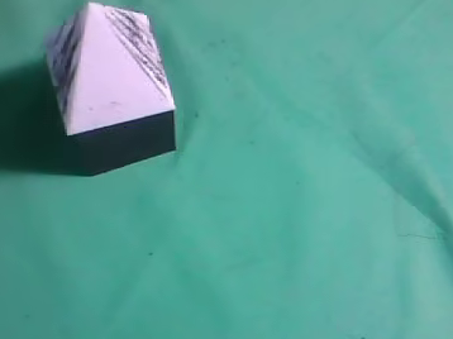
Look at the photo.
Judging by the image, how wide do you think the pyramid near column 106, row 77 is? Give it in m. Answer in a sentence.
Side to side, the width of the pyramid near column 106, row 77 is about 0.059 meters.
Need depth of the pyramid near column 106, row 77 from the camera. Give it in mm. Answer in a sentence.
The range from the camera to the pyramid near column 106, row 77 is 314 millimeters.
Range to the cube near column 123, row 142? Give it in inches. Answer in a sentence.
From where the picture was taken, the cube near column 123, row 142 is about 14.0 inches away.
